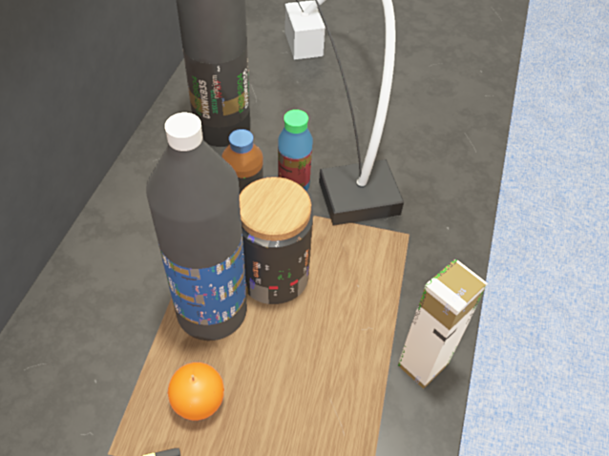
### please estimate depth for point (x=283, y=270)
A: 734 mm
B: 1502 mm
A

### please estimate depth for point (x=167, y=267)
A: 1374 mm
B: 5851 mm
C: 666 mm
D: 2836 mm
C

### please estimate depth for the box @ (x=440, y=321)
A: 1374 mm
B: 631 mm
B

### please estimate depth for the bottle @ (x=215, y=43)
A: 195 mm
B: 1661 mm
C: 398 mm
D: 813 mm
D

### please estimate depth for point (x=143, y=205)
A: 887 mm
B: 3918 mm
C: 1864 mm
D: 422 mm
A

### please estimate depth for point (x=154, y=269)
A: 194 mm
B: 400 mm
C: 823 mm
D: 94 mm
C

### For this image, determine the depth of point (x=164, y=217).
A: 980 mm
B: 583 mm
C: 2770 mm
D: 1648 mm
B

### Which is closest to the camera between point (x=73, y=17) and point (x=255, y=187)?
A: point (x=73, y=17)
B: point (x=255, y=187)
B

